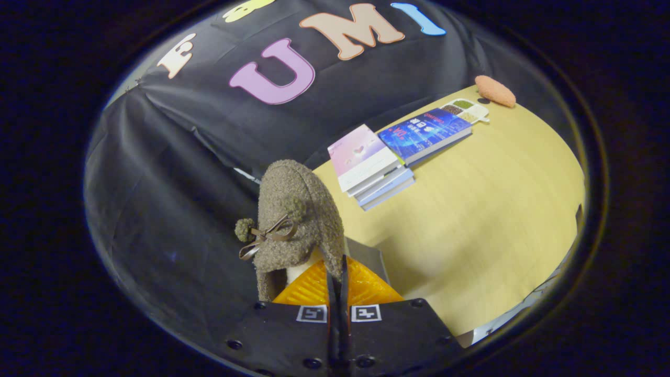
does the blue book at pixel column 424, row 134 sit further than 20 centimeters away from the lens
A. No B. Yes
B
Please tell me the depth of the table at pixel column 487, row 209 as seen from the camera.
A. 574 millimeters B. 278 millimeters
B
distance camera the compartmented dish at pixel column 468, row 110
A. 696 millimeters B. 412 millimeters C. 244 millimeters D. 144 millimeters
B
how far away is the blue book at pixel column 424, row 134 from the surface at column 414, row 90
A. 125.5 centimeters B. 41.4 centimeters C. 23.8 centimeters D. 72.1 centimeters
B
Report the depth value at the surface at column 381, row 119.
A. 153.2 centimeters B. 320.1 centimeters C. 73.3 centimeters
C
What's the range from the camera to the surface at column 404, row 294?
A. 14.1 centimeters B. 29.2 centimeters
B
